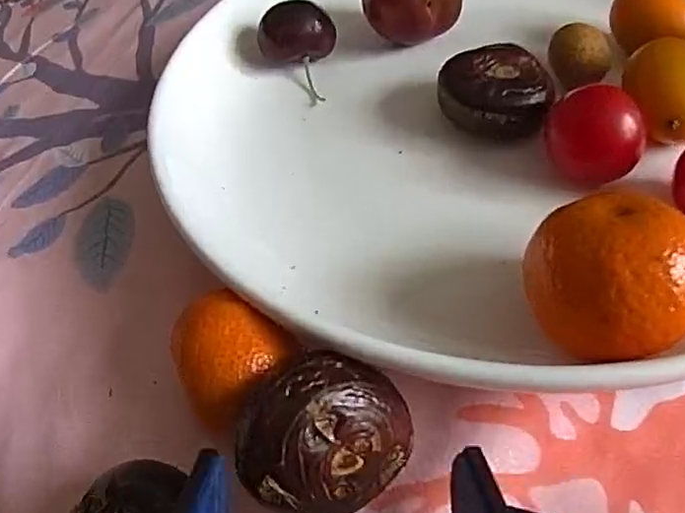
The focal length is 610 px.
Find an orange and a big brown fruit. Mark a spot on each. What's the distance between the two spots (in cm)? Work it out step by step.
Orange: pixel (224, 353), depth ≈ 13.8 cm
Big brown fruit: pixel (322, 437), depth ≈ 12.4 cm
Gap across the image ≈ 2.8 cm
Depth gap = 13.8 - 12.4 = 1.4 cm
Distance = √(gap across the image² + depth gap²) = √(2.8² + 1.4²) = 3.1 cm
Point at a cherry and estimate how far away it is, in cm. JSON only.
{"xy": [298, 33], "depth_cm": 22.0}
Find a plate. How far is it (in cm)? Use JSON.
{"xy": [253, 221], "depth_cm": 18.1}
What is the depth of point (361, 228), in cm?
18.5
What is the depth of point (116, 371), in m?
0.179
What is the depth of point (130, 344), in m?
0.183
